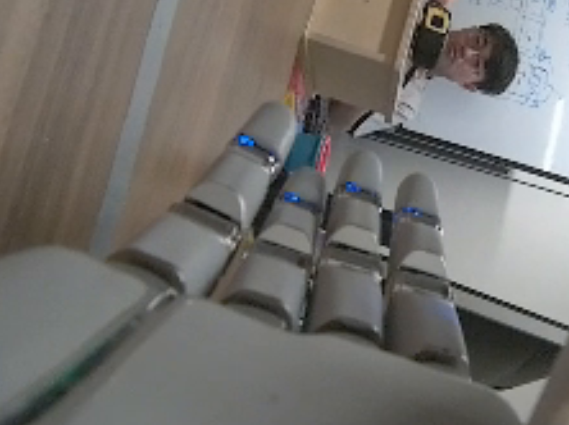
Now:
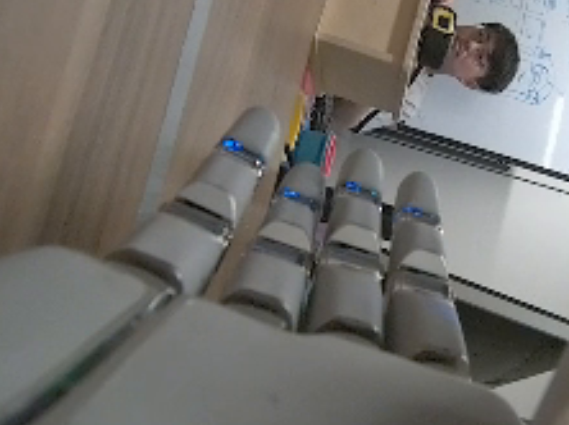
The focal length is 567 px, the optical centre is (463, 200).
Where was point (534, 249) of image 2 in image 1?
[535, 253]
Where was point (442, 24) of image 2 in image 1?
[435, 23]
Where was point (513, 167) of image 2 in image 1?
[512, 170]
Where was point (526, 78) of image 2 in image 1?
[526, 80]
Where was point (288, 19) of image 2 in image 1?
[272, 15]
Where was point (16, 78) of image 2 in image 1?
out of view
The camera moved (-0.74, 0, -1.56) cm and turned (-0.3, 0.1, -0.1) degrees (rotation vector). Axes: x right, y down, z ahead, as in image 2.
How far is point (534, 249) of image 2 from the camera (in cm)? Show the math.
Match in image 1: (535, 253)
Lens distortion: small
With the camera's turn undone = (535, 253) rotated by (0.3, -0.1, 0.1) degrees = (534, 250)
Disparity in y = 250 − 249 = 1 px, too small to triangulate
Estimated depth ≈ 222.4 cm
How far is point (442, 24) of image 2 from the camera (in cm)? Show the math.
Match in image 1: (435, 23)
Lens distortion: small, but non-square pixels can throw off triangulation
Estimated depth ≈ 67.6 cm
